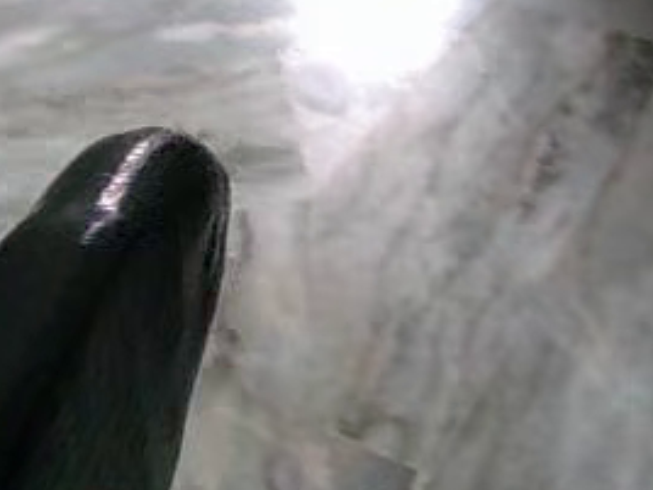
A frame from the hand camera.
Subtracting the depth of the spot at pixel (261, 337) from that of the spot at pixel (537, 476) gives -14.7 cm.
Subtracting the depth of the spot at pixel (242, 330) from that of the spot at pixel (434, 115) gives 21.1 cm.
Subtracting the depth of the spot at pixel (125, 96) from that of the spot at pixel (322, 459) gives -42.1 cm.
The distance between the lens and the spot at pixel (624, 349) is 99.6 cm.
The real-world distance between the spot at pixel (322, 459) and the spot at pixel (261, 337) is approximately 16.1 cm.
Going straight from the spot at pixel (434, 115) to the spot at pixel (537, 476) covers 53.3 cm.
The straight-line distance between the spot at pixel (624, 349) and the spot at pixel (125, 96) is 75.6 cm.
